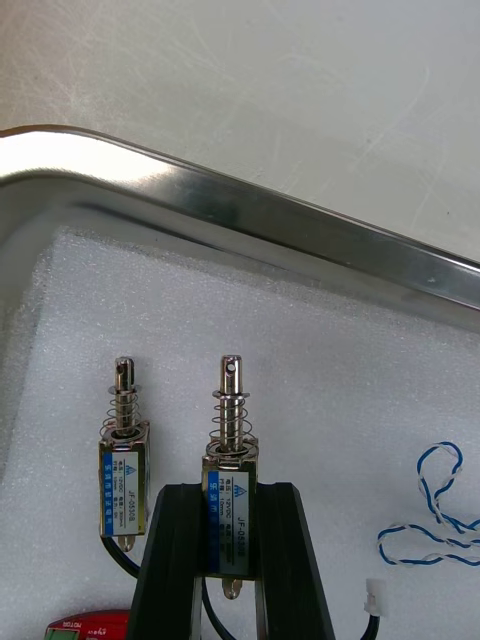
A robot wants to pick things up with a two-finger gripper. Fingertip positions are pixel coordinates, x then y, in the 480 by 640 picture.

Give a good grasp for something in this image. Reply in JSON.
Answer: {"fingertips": [[70, 435], [184, 434]]}

